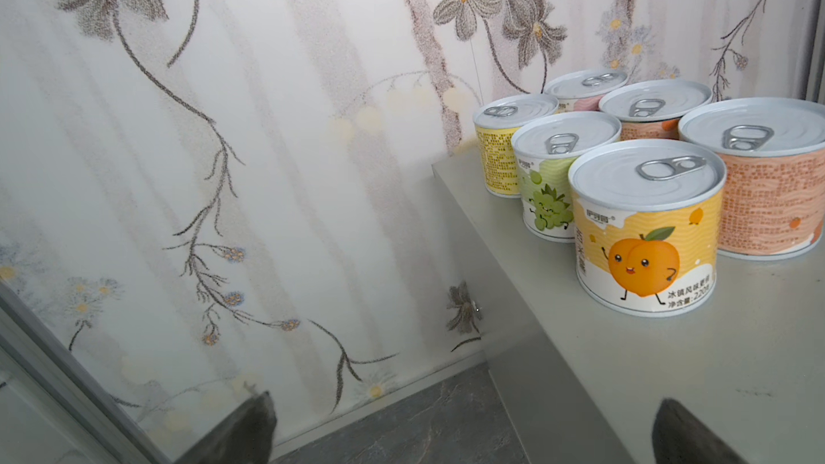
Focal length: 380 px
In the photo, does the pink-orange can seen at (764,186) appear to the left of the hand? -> nope
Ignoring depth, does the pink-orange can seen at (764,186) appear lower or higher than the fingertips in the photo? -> higher
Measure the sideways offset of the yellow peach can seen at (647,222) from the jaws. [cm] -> right: 8.8 centimeters
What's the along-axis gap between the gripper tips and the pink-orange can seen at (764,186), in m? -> around 0.113 meters
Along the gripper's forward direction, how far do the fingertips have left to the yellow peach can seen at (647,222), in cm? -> around 9.0 centimeters
